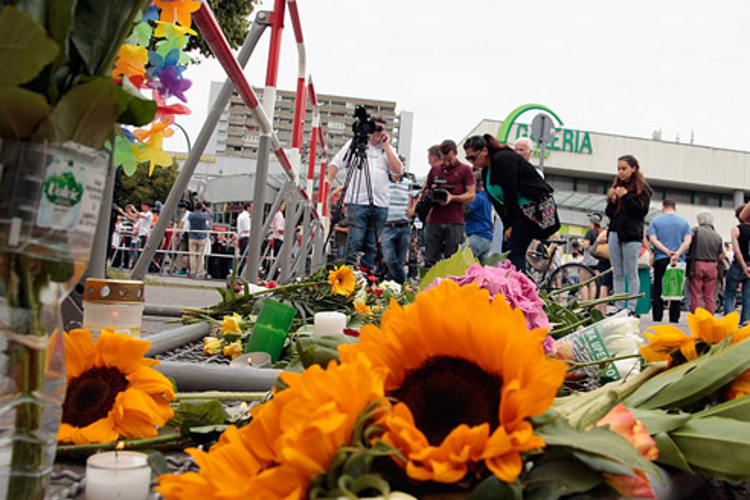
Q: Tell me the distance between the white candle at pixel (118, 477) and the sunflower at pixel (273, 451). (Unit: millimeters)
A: 135 mm
